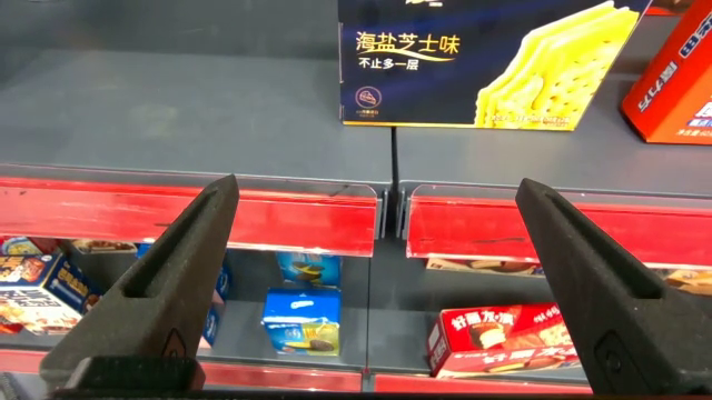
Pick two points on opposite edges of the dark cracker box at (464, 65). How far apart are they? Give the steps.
Physical size ≈ 16.0 cm
Opposite edges: (339, 65), (612, 65)
Size in the image = 612 - 339 = 273 px
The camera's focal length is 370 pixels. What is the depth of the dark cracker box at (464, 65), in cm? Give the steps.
Distance = focal length × physical size / size in the image = 370 × 16.0 / 273 = 21.7 cm
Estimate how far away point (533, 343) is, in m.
0.460
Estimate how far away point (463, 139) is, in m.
0.244
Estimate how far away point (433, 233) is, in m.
0.223
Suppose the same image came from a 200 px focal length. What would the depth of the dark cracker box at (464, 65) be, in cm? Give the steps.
Distance = focal length × physical size / size in the image = 200 × 16.0 / 273 = 11.7 cm
